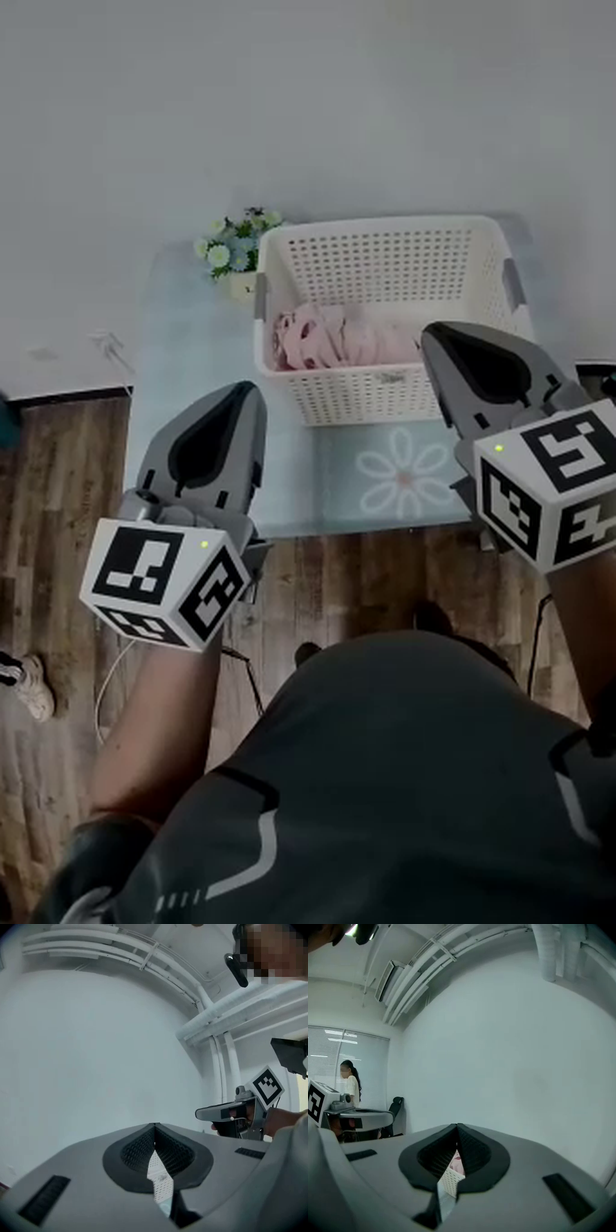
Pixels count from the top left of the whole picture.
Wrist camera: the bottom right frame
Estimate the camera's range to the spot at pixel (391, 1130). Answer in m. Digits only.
1.28

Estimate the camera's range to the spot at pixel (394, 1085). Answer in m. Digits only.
1.69

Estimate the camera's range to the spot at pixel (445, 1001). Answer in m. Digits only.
0.91

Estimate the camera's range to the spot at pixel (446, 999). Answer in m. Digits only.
0.91

